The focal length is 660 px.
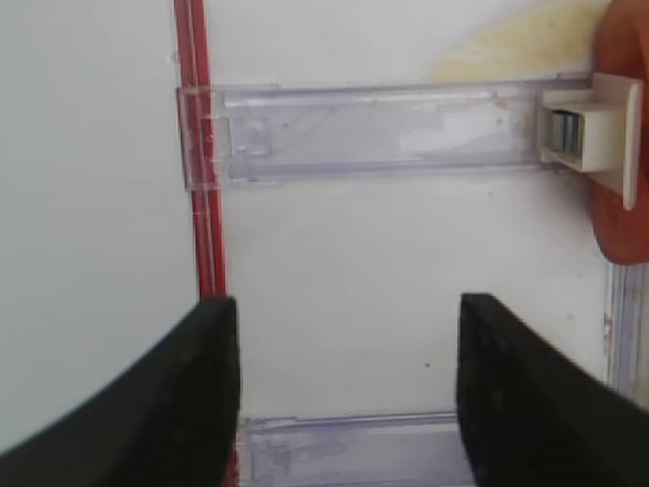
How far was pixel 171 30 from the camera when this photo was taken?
0.784 feet

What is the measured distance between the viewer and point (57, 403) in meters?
0.287

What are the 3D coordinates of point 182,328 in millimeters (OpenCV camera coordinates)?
(-22, 13, 104)

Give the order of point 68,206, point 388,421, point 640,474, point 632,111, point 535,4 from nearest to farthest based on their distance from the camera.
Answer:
point 640,474 < point 632,111 < point 535,4 < point 68,206 < point 388,421

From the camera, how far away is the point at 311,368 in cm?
28.2

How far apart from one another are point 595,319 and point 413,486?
107 mm

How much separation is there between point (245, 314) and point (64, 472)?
0.678 ft

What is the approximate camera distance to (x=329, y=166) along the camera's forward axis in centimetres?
25.5

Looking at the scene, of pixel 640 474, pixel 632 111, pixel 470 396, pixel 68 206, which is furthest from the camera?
pixel 68 206

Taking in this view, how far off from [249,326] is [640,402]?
0.168 meters

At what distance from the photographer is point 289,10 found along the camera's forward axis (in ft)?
0.776

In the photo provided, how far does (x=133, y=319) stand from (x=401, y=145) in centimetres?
12.8

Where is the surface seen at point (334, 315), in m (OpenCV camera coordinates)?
(0.004, 0.029, 0.274)

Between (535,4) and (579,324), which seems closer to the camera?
(535,4)

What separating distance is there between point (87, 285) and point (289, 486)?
0.122m

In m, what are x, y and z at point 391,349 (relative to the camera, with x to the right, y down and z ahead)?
(0.028, 0.044, 0.279)

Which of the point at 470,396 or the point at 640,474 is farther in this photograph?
the point at 470,396

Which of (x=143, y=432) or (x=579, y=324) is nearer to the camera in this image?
(x=143, y=432)

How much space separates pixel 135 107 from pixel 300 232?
0.078 meters

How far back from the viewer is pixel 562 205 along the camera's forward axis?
0.260 meters

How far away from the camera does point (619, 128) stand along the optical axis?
20.7cm

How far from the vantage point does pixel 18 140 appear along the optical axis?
252 millimetres

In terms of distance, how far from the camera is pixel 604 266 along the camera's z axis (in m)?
0.268
